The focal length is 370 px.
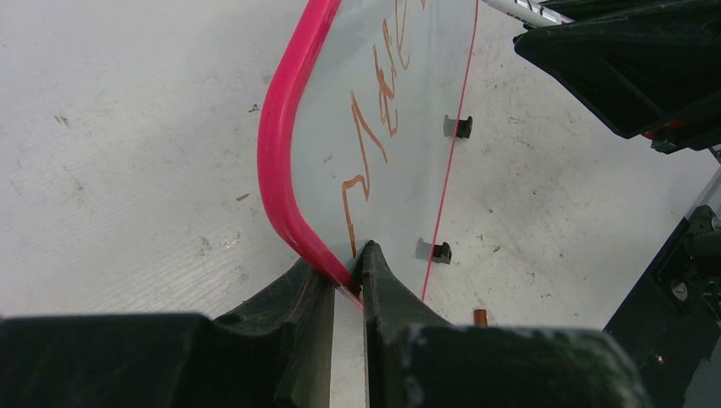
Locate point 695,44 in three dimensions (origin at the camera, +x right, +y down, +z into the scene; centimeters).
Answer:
(14.1, -6.9, 15.3)

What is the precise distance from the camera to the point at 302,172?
0.310 feet

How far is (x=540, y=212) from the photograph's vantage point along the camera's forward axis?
452mm

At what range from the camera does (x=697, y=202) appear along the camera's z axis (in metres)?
0.574

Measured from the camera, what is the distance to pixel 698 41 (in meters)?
0.150

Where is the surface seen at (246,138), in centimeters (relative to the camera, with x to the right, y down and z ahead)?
(-10.7, -6.6, 34.9)

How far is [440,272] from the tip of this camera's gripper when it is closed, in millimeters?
252

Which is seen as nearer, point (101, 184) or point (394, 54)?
point (394, 54)

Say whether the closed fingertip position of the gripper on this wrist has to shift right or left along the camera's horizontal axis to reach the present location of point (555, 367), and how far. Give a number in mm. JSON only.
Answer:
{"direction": "right", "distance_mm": 22}

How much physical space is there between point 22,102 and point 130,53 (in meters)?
0.093

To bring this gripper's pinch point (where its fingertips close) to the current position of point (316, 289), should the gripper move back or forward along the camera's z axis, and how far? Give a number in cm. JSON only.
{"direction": "back", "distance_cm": 5.3}

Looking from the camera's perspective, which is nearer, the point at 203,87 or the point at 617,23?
the point at 617,23

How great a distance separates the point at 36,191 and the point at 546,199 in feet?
1.700

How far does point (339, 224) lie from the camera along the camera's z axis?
0.120 metres

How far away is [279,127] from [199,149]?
0.286 meters

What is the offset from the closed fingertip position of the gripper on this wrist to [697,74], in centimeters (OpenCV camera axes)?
(15.8, -7.7, 1.5)

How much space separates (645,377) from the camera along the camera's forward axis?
1.415ft

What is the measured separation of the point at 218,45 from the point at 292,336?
378mm

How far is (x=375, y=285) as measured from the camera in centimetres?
9.7

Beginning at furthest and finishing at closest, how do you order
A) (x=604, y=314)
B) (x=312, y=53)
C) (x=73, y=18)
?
1. (x=604, y=314)
2. (x=73, y=18)
3. (x=312, y=53)

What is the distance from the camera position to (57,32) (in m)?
0.318

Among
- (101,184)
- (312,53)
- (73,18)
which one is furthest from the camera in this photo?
(73,18)

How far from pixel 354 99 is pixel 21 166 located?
0.306 metres

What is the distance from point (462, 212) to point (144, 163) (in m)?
0.318

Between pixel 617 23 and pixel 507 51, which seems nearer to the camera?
pixel 617 23

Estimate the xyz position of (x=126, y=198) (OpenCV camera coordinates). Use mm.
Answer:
(-190, -9, 299)

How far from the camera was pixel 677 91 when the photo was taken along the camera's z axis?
0.566 ft
